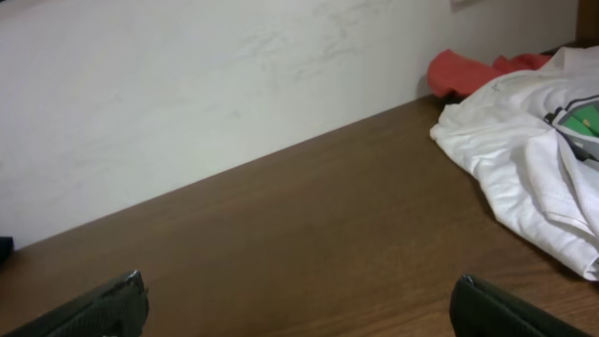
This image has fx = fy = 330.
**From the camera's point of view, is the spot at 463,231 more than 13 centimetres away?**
yep

